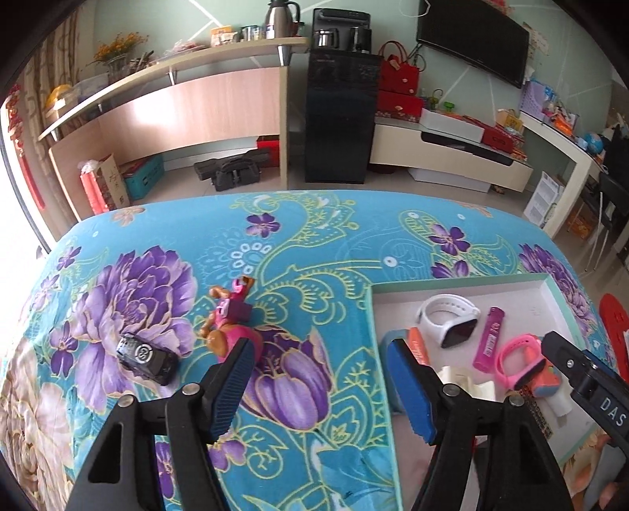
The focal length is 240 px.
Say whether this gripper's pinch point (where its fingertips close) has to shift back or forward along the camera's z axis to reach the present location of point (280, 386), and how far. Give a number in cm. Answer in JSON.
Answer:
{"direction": "forward", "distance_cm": 4.8}

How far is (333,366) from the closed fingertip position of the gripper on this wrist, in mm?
74

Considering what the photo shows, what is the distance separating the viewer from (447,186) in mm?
1335

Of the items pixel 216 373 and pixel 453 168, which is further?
pixel 453 168

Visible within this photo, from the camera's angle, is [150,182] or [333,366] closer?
[333,366]

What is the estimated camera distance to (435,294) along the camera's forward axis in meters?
0.23

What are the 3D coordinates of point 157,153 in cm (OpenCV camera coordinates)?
(-107.4, -82.4, 118.1)

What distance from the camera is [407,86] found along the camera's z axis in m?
0.96

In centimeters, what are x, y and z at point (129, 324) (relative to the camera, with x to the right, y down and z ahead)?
(-20.0, 5.0, 19.4)

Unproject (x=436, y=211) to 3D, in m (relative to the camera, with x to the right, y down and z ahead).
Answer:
(0.179, -0.101, 0.329)

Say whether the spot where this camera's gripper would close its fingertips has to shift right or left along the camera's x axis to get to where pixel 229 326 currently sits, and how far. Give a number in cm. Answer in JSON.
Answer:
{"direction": "left", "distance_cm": 6.9}

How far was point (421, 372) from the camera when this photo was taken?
8.4cm

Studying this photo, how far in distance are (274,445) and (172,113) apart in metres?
1.49

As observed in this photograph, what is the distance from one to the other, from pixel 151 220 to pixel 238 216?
6.04 inches

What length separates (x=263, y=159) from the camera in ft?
3.58

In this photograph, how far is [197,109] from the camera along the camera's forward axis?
93.6 centimetres

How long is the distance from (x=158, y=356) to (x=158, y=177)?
63.99 inches

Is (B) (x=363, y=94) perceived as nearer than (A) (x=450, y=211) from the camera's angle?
No

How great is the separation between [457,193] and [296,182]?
1.00m

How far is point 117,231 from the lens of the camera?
0.929ft

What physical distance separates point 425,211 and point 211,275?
0.998ft

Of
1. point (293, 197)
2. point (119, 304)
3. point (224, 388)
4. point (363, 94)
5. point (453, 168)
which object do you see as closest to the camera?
point (224, 388)

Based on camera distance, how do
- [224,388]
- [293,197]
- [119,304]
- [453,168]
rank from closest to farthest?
[224,388] → [119,304] → [293,197] → [453,168]

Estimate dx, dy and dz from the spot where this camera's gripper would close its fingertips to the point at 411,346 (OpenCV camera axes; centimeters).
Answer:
(7.4, 2.1, 4.8)

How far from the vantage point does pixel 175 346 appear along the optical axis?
0.617 feet

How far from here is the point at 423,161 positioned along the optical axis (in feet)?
3.77

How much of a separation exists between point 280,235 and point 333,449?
0.746 ft
